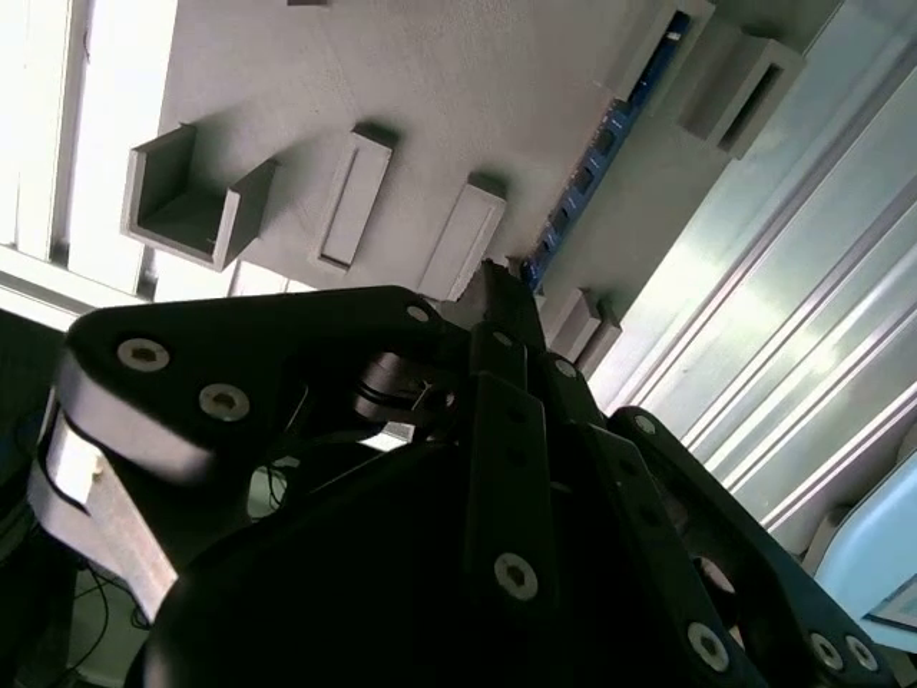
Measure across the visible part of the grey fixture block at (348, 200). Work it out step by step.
True size ≈ 1.7 cm
Edges: (330, 193), (371, 209)
Size in pixels = √((371 − 330)² + (209 − 193)²) = 44 px
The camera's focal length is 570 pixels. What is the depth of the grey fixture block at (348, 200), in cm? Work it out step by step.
Depth = focal length × true size ÷ size in pixels = 570 × 1.7 ÷ 44 = 22.0 cm
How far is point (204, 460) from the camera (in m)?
0.067
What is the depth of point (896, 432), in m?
0.285
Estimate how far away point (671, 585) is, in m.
0.072
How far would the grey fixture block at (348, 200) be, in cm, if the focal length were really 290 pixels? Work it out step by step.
Depth = focal length × true size ÷ size in pixels = 290 × 1.7 ÷ 44 = 11.2 cm
